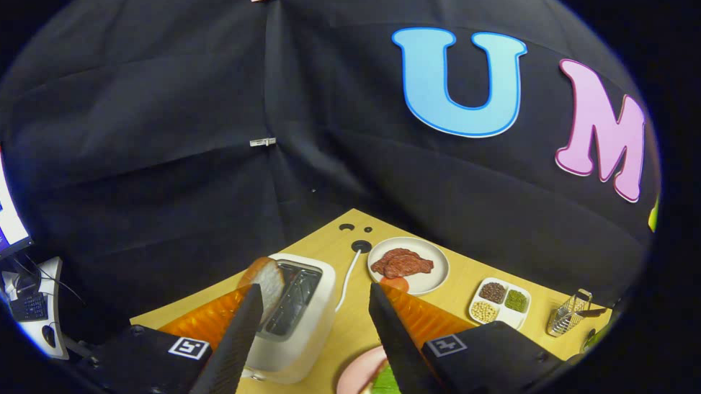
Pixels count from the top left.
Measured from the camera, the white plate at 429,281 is 47 centimetres away.
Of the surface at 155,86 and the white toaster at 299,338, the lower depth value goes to the white toaster at 299,338.
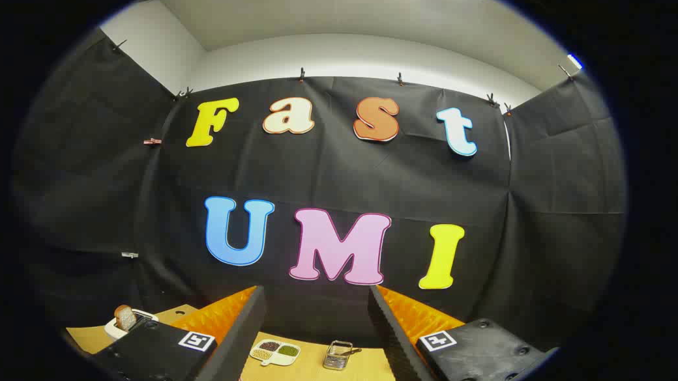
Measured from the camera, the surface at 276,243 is 73 centimetres away.
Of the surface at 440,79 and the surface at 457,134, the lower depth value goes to the surface at 457,134.
